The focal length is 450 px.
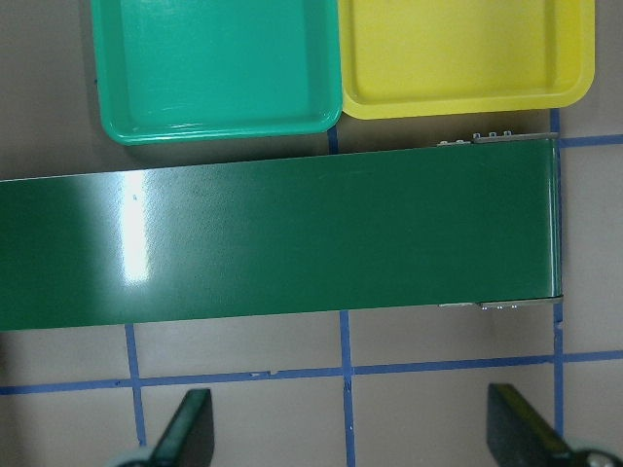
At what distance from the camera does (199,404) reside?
0.133m

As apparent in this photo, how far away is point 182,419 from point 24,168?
48.8 centimetres

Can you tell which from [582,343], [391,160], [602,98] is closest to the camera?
[391,160]

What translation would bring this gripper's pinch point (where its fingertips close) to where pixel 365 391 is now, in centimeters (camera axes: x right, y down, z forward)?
(4.8, 12.4, 36.1)

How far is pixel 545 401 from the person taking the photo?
0.517m

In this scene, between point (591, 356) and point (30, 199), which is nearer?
point (30, 199)

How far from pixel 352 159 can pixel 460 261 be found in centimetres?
14.1

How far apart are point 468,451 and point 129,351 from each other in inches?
16.15

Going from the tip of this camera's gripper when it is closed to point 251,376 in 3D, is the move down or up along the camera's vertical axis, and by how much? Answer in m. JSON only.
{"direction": "down", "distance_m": 0.107}

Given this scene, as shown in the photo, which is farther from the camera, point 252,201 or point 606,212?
point 606,212

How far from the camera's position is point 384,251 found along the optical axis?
17.00 inches

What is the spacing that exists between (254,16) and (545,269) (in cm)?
38.7

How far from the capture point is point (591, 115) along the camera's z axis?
1.575 feet

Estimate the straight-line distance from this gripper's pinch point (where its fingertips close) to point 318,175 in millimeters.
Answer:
290

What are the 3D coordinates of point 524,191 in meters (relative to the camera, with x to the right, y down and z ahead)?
(0.196, -0.040, 0.422)

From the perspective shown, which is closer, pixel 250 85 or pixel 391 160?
pixel 391 160

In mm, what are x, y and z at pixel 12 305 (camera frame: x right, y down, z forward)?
(-299, 72, 447)

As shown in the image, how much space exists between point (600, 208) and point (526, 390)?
219mm

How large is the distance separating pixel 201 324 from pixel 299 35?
334 millimetres

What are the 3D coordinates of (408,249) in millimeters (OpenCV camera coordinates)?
(90, 15, 431)

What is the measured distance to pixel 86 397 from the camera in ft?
1.743

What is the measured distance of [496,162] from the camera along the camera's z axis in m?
0.420

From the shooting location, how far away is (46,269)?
0.443 meters

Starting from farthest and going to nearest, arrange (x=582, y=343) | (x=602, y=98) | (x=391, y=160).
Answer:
(x=582, y=343)
(x=602, y=98)
(x=391, y=160)

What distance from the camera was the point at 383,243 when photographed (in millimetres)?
431

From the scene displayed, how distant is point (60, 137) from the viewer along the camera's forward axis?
49.7 cm

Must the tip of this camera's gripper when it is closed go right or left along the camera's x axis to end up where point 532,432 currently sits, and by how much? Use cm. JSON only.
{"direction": "right", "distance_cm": 4.4}
